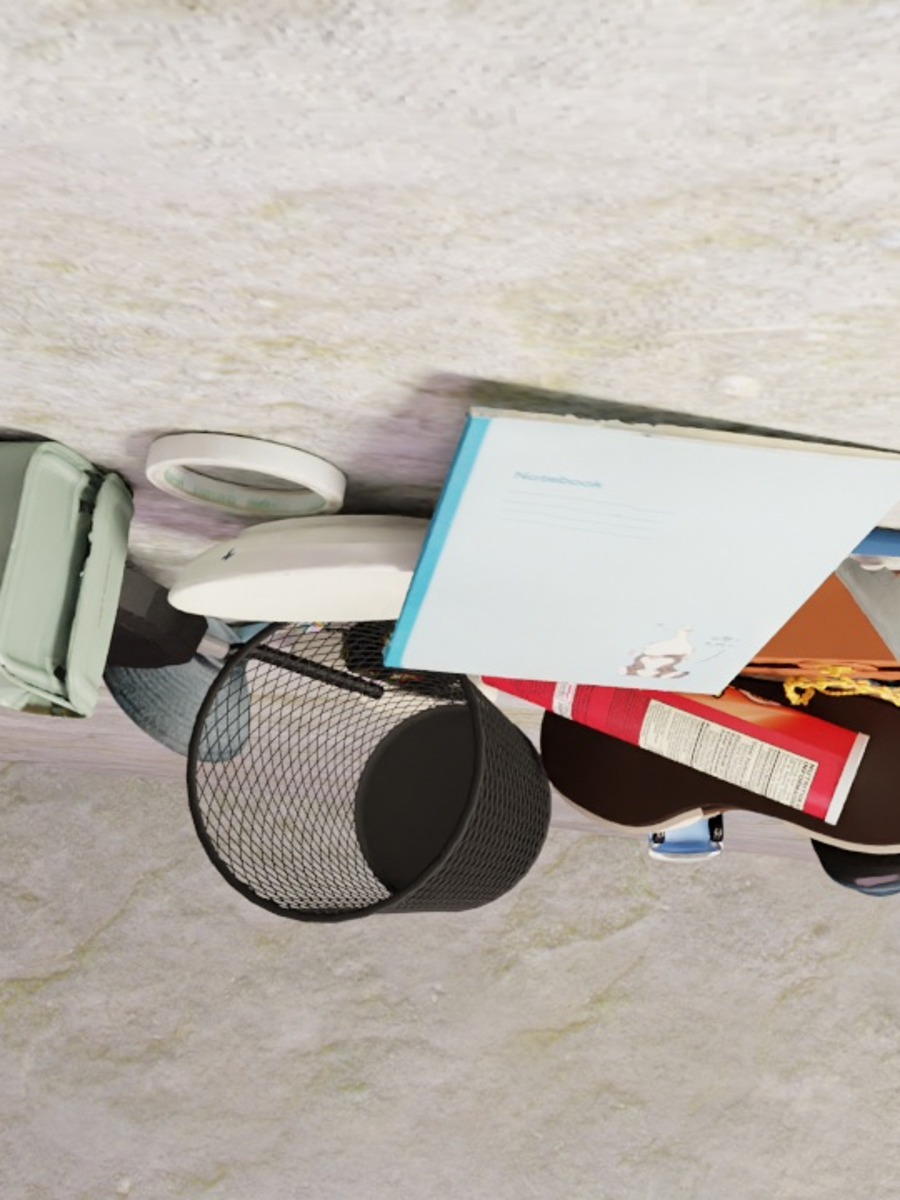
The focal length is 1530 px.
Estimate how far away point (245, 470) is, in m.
0.712
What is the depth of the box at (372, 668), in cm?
117.6
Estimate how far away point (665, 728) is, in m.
0.833
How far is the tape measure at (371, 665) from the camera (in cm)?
104.3
